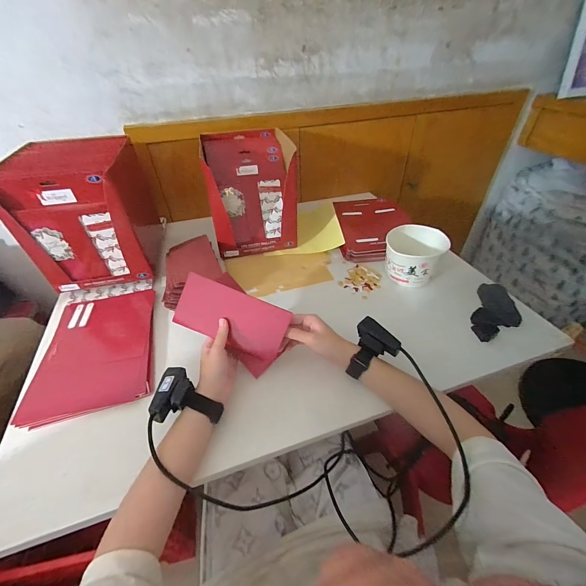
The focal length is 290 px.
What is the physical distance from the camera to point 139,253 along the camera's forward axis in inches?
23.92

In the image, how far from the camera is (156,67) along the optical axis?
0.687 metres

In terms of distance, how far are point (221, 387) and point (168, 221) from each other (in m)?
0.642

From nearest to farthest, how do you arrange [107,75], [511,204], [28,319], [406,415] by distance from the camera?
[406,415] < [107,75] < [28,319] < [511,204]

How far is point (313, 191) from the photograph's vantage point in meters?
1.031

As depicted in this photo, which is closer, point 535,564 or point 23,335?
point 535,564

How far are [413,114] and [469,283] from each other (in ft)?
2.115

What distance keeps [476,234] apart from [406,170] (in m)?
0.601

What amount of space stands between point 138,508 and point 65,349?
1.172 feet

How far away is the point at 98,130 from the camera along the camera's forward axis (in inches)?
28.82

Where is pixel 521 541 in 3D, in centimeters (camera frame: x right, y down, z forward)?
(20.3, 22.1, 25.4)

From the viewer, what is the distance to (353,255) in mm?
714

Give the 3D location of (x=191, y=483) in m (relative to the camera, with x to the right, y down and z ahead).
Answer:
(-0.126, 0.236, 0.355)

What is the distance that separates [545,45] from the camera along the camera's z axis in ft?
3.022

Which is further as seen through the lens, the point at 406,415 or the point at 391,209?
the point at 391,209

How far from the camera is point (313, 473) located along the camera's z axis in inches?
19.74

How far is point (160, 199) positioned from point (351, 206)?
56.0 cm

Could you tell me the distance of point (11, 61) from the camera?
630 millimetres

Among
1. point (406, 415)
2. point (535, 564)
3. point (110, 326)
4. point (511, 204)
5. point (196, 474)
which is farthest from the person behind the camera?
point (511, 204)

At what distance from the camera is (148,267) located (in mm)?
636

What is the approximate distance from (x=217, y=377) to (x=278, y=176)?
54.0 cm

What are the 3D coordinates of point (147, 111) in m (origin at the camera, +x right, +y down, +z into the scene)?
(-0.375, -0.466, 0.735)

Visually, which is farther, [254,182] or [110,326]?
[254,182]
